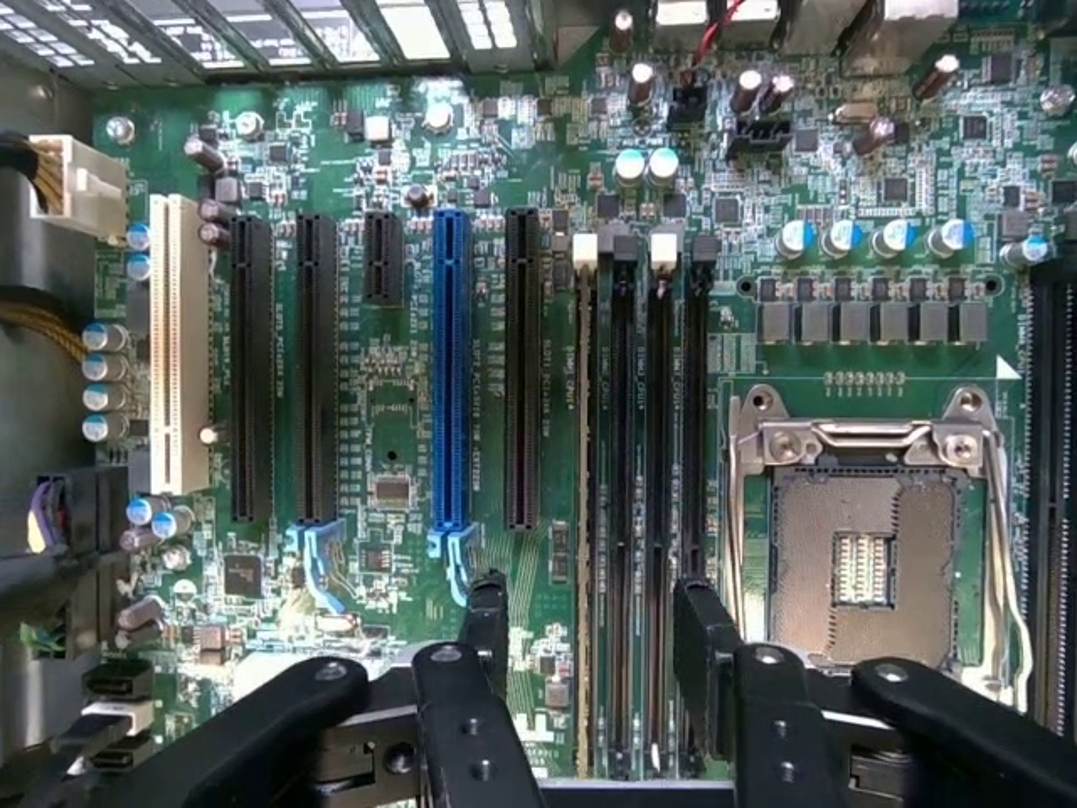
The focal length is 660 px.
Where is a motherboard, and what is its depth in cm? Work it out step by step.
Position in the image: (599, 329)
Endpoints: (98, 410), (1030, 396)
Apparent span = √((1030 − 98)² + (410 − 396)²) = 932 px
Actual span ≈ 27.1 cm
Depth = focal length × actual span / apparent span = 660 × 27.1 / 932 = 19.2 cm
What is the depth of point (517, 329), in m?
0.187
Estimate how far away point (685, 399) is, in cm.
18.7
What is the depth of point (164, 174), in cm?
20.3
